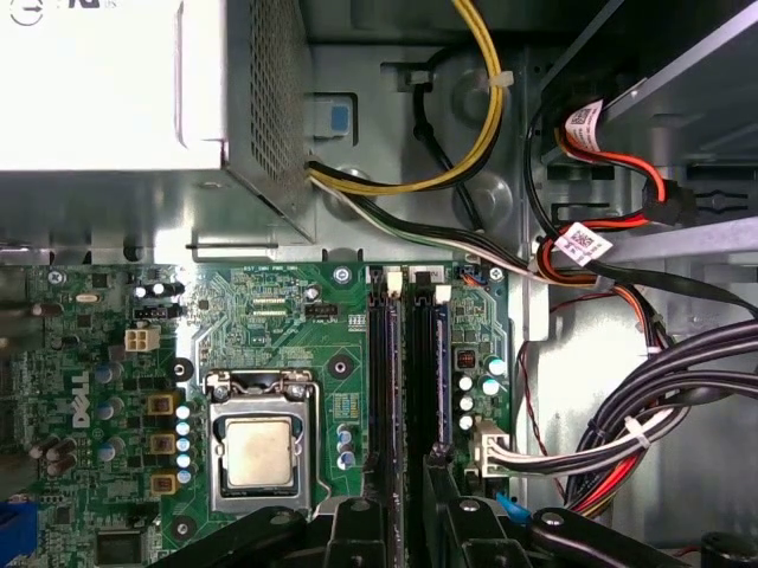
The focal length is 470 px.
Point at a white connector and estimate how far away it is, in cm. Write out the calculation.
Position in the image: (488, 434)
Edges: (490, 421), (490, 477)
Apparent span = 477 - 421 = 56 px
Real span ≈ 2.3 cm
Distance = focal length * real span / apparent span = 470 * 2.3 / 56 = 19.3 cm
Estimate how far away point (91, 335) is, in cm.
21.7
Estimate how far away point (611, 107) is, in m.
0.163
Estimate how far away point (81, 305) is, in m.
0.217
